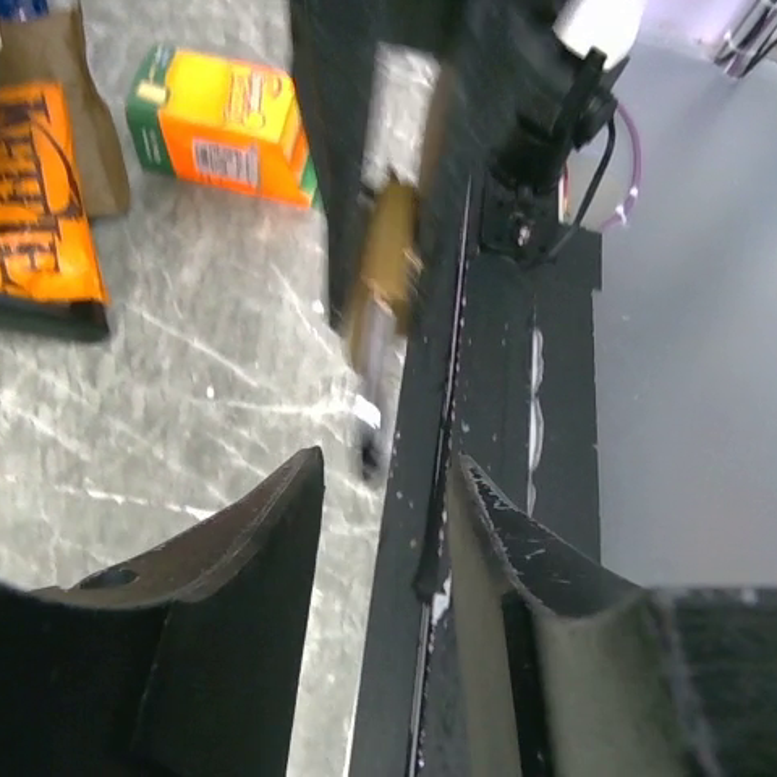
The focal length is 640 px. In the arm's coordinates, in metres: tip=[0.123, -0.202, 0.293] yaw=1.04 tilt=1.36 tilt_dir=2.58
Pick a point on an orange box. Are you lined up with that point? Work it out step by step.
Orange box: at (212, 120)
Spot straight below the gripper: (323, 623)
Error right in the picture ~ -0.113 m
Error up in the picture ~ 0.336 m
Picture right, in the arm's axes = (cos(yaw), sin(yaw)) = (cos(1.04), sin(1.04)) = (0.506, 0.862)
Picture up, in the arm's axes = (-sin(yaw), cos(yaw)) = (-0.862, 0.506)
Move = error right * picture right + error up * picture up = -0.113 * (0.506, 0.862) + 0.336 * (-0.862, 0.506) = (-0.347, 0.073) m
Goal = tip + move = (0.123, -0.202) + (-0.347, 0.073) = (-0.224, -0.129) m
Distance to move = sqrt((-0.347)**2 + 0.073**2) = 0.355 m
Lined up (within 0.02 m)? 0.355 >= 0.02, so no
